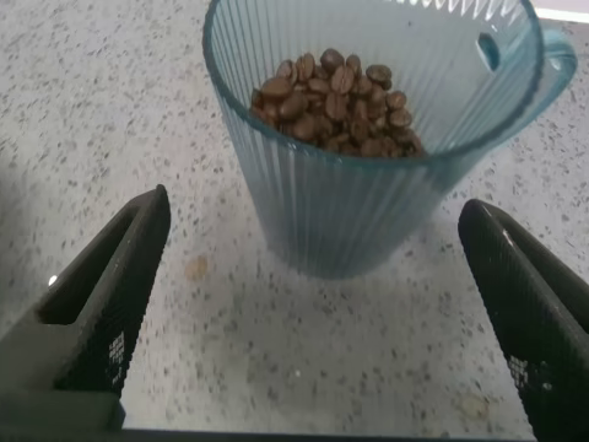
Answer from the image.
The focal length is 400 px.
Q: Work out how far the spot at pixel (458, 403) is from the spot at pixel (16, 393). I need it in m.
A: The straight-line distance between the spot at pixel (458, 403) and the spot at pixel (16, 393) is 0.157m.
Q: Find the distance between the spot at pixel (16, 393) and the camera. I need it in m.
A: The spot at pixel (16, 393) lies at roughly 0.061m from the camera.
Q: Identify the one closer to the camera: the spot at pixel (115, 276) or the spot at pixel (254, 21).
A: Of the spot at pixel (115, 276) and the spot at pixel (254, 21), the one in front from the camera's view is the spot at pixel (115, 276).
Q: Quick one: how much further out is the spot at pixel (436, 295) than the spot at pixel (58, 411), in m?
A: The spot at pixel (436, 295) is farther from the camera than the spot at pixel (58, 411) by 0.122m.
